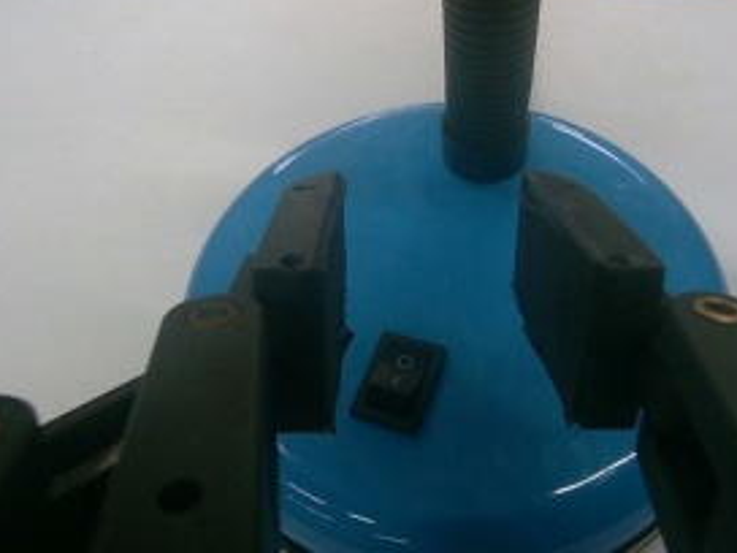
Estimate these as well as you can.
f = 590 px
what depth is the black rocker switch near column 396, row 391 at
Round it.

5 inches

